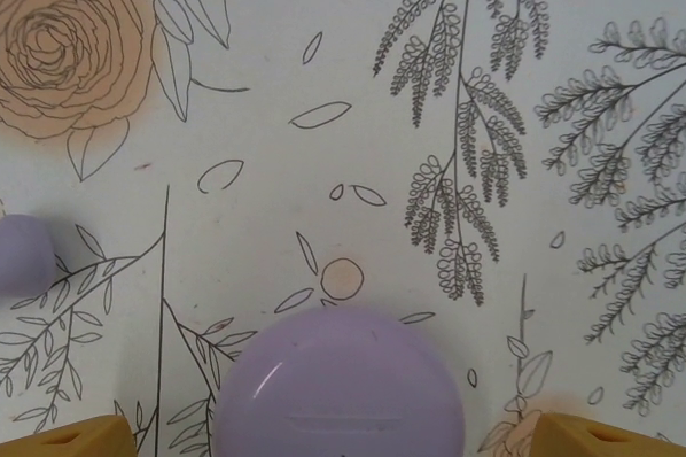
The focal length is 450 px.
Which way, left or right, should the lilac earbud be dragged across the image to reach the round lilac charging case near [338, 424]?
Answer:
right
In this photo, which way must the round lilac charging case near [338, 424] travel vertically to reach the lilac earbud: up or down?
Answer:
up
